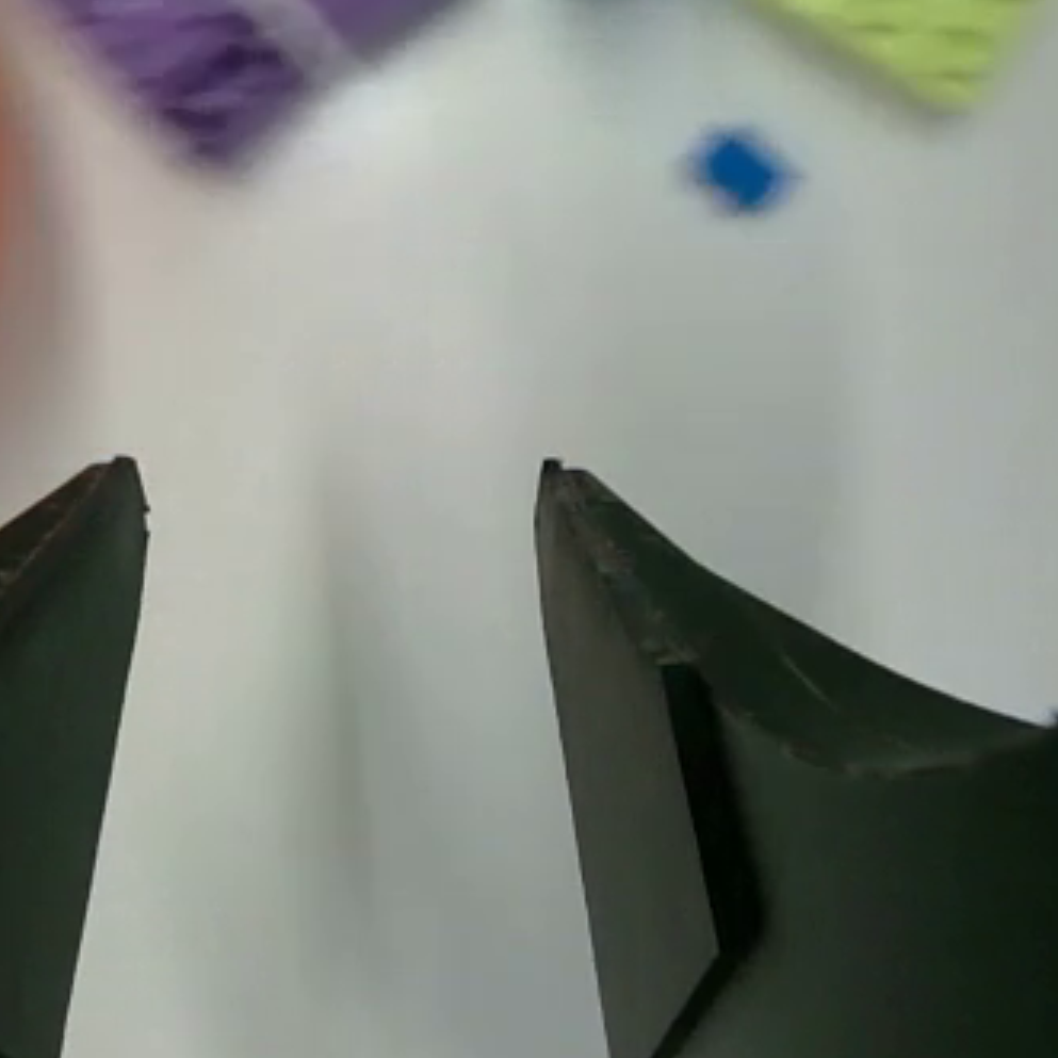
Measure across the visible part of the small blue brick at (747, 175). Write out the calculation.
True size ~ 1.7 cm
Edge pixels: (711, 139), (774, 202)
Apparent size = sqrt((774 - 711)**2 + (202 - 139)**2) = 89 px
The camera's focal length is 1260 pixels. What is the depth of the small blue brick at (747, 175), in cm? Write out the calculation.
Depth = focal length * true size / apparent size = 1260 * 1.7 / 89 = 24.1 cm
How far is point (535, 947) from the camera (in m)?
0.269
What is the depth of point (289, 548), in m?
0.262
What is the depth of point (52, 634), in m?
0.113
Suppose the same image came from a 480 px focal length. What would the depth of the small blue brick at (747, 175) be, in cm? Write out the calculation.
Depth = focal length * true size / apparent size = 480 * 1.7 / 89 = 9.2 cm
